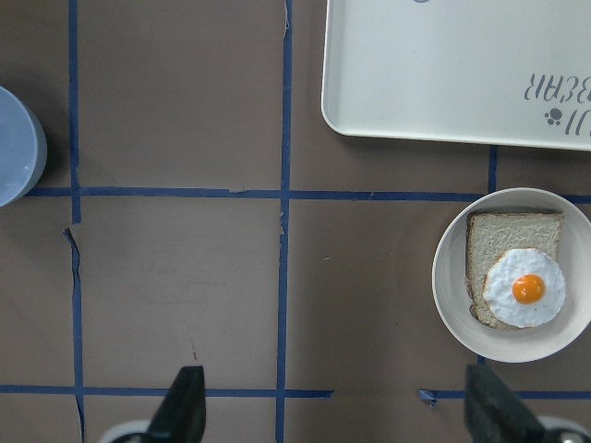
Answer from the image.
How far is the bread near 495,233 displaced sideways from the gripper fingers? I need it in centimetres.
20.6 cm right
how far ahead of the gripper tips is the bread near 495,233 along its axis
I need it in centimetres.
32.4 cm
